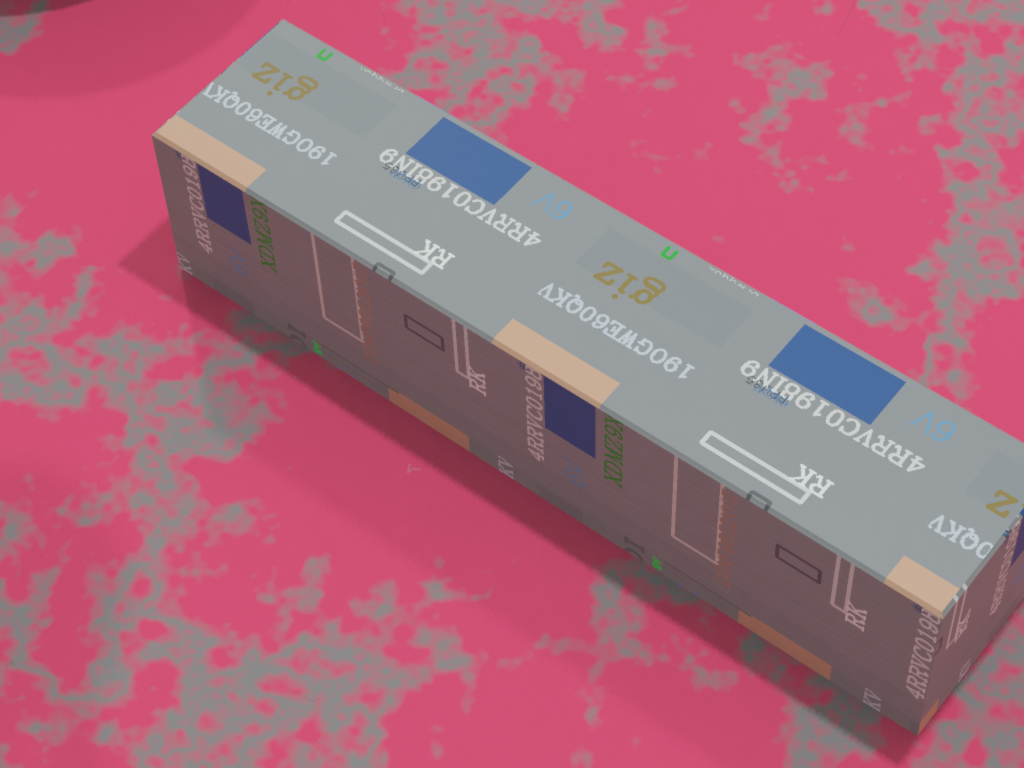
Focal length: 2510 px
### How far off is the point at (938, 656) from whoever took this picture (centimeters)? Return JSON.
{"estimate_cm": 47.6}

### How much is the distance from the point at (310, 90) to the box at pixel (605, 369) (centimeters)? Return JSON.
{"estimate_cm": 9.8}

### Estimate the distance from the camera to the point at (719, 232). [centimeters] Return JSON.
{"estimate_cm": 57.7}

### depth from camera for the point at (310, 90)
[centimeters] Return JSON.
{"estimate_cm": 54.2}

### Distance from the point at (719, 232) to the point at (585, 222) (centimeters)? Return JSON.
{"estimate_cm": 6.7}

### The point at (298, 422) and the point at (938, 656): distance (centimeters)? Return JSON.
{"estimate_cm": 15.3}

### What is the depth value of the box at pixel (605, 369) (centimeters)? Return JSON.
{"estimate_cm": 49.6}

